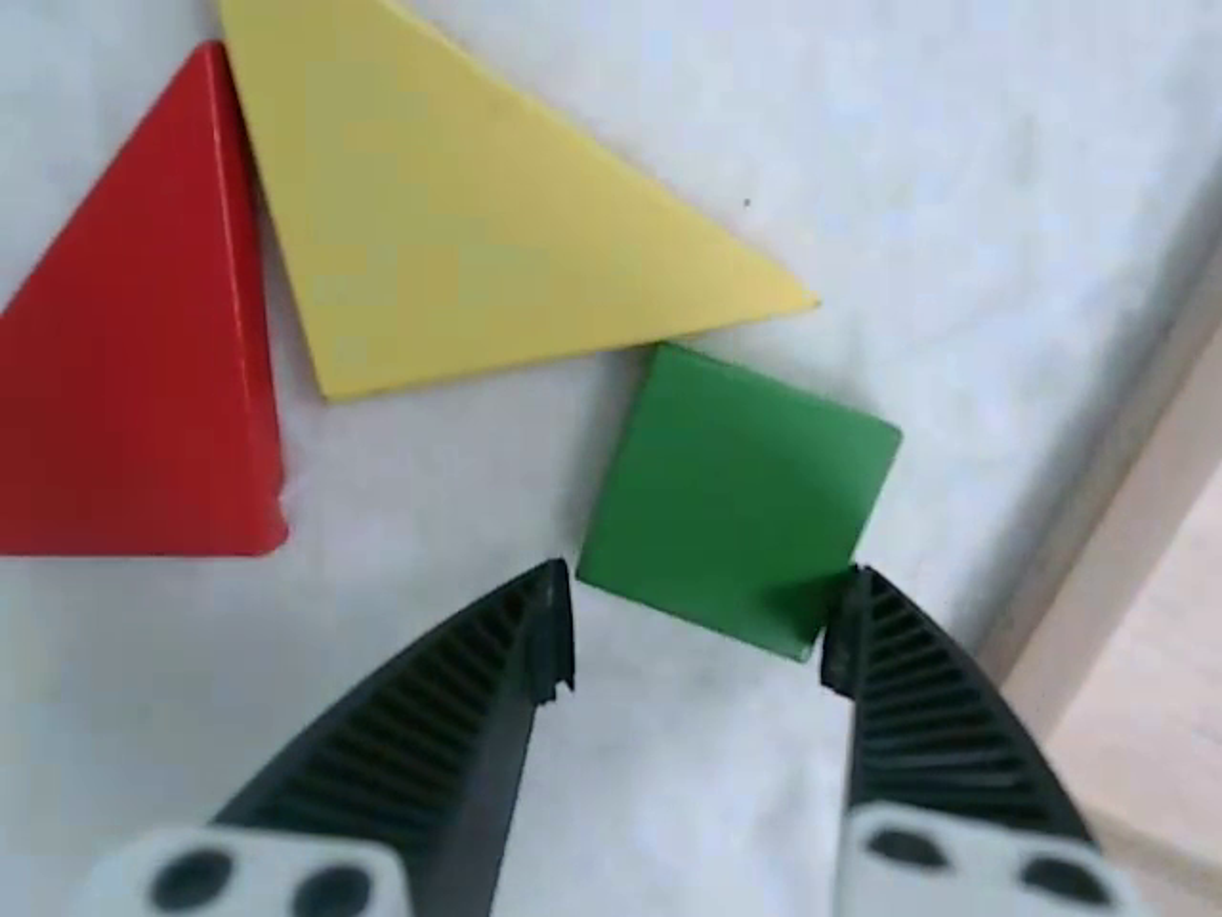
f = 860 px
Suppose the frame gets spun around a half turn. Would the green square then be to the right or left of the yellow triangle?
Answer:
left
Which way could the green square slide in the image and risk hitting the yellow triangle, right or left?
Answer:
left
